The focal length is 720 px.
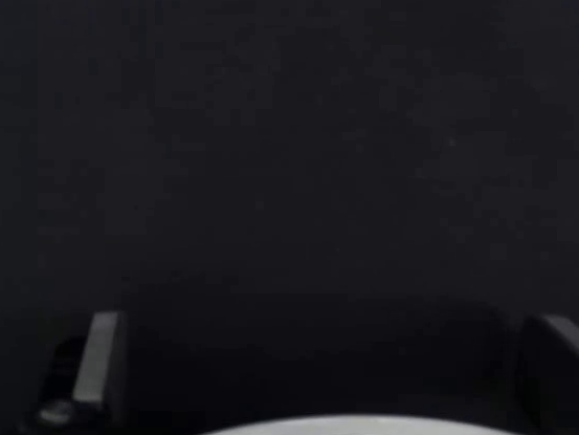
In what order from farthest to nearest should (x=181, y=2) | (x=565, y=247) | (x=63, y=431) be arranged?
1. (x=565, y=247)
2. (x=181, y=2)
3. (x=63, y=431)

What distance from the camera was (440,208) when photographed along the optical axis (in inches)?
6.39

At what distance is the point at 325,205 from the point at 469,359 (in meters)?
0.049

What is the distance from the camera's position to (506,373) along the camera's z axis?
6.75 inches

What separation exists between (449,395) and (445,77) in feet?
0.234

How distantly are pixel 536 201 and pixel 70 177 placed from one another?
3.96 inches

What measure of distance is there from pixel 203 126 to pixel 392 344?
0.212ft

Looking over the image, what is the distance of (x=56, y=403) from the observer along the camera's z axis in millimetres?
113

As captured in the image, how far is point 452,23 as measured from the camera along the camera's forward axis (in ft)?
0.512

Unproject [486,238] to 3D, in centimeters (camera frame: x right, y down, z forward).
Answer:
(4.2, 0.5, 16.5)

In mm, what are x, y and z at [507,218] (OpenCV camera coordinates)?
(46, 0, 165)

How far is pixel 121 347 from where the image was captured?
14.5 centimetres

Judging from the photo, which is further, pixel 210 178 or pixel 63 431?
pixel 210 178

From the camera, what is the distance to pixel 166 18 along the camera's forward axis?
0.482 ft

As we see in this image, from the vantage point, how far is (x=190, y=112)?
5.93 inches

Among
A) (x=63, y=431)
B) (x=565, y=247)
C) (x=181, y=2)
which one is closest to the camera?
(x=63, y=431)

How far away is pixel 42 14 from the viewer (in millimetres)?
143

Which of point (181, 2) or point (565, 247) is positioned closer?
point (181, 2)

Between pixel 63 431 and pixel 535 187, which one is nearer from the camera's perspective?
pixel 63 431

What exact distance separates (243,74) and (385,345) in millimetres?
68

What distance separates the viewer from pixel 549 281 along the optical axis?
0.169 metres

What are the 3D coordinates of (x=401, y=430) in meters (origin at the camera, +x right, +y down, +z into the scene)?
(0.024, 0.047, 0.163)
